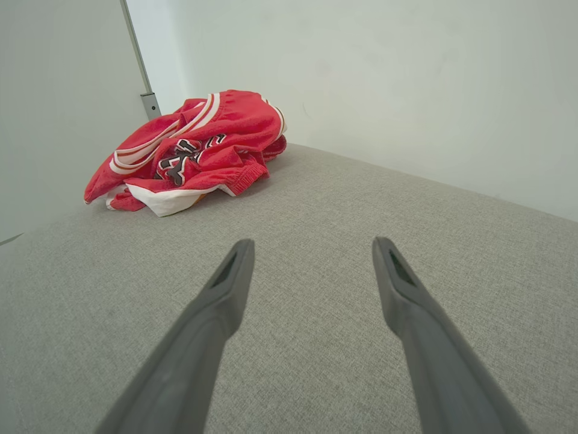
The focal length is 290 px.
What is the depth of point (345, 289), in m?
0.228
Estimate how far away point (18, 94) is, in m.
0.701
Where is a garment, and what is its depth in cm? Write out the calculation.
Position in the image: (196, 150)
Opposite edges: (88, 183), (285, 126)
Size in pixels = √((285 - 88)² + (183 - 126)²) = 205 px
Actual size ≈ 25.9 cm
Depth = focal length × actual size / size in pixels = 290 × 25.9 / 205 = 36.6 cm
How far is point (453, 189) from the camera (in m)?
0.347
